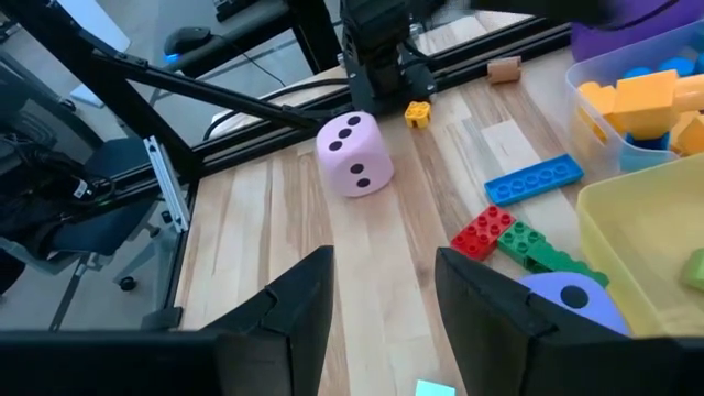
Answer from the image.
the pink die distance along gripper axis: 31.6 cm
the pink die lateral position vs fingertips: 1.0 cm to the left
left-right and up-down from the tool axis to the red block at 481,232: 12.0 cm to the right; 10.5 cm down
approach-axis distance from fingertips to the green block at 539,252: 19.2 cm
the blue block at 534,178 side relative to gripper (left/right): Right
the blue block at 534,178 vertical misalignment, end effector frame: 6.1 cm down
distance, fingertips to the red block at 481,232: 28.6 cm
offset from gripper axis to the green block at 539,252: 15.9 cm to the right; 10.3 cm down
